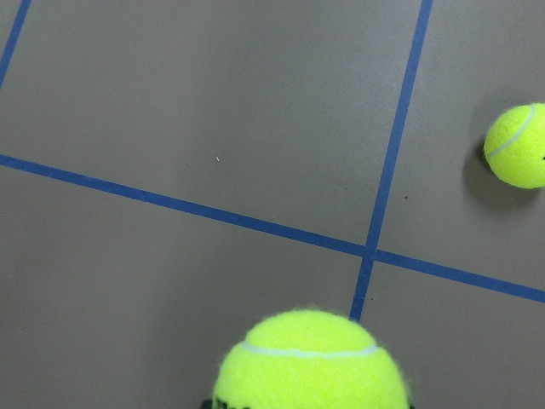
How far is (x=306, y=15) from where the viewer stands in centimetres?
38.9

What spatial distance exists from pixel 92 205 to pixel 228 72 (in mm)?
183

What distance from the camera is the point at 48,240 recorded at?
14.54 inches

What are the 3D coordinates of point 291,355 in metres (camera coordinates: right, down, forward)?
(0.006, 0.049, 0.126)

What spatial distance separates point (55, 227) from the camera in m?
0.371

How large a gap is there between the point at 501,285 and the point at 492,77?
0.192m

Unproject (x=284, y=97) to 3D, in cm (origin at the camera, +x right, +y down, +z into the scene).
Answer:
(1.2, -10.1, 37.7)

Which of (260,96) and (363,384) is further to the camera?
(260,96)

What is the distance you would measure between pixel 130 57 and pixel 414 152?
0.957ft

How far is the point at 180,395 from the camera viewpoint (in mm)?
343

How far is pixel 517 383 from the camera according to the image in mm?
329

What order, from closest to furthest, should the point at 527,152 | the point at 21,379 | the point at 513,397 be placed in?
the point at 527,152
the point at 513,397
the point at 21,379

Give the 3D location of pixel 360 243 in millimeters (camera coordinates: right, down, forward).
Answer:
(79, 36, 353)

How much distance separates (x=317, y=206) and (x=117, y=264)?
0.191 meters

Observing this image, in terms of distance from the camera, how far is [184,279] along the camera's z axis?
35.8cm

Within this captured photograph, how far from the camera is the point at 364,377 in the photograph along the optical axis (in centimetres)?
12.5

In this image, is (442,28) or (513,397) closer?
(513,397)

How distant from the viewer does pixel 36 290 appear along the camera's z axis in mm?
363

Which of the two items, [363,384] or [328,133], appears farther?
[328,133]

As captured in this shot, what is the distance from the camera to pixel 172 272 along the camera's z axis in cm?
35.9

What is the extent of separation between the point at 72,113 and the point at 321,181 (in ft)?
0.829

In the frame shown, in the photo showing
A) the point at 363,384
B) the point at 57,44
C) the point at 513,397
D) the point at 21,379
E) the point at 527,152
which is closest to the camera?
the point at 363,384

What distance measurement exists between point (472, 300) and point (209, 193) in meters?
0.252
